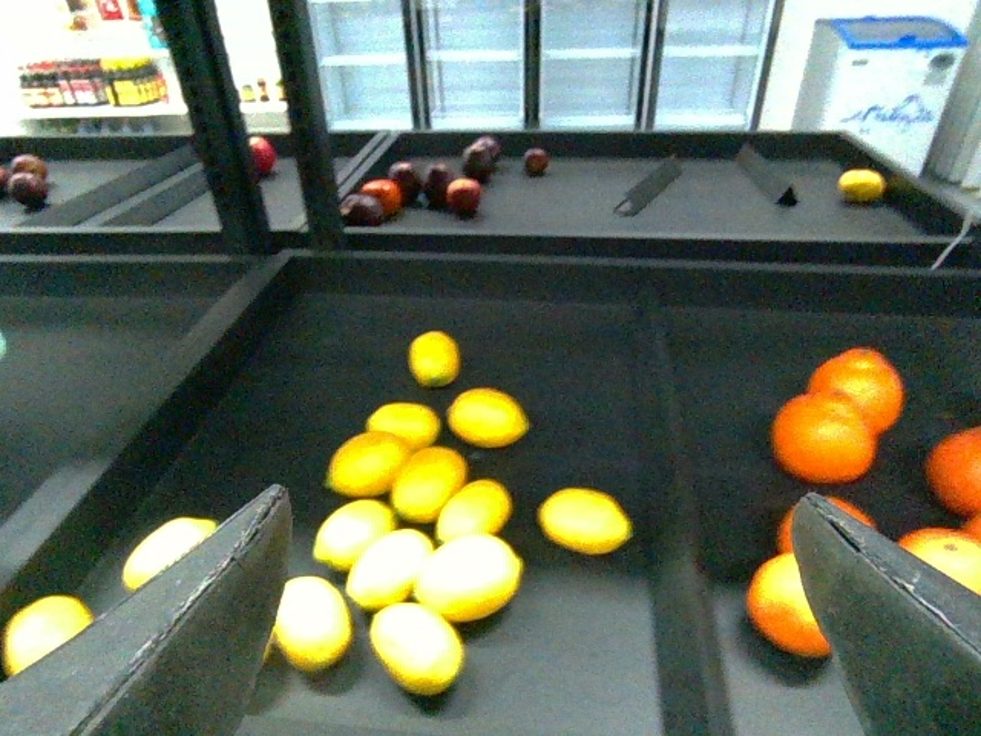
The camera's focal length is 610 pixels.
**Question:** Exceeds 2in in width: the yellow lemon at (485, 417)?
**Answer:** yes

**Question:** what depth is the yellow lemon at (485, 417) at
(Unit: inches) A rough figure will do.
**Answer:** 27in

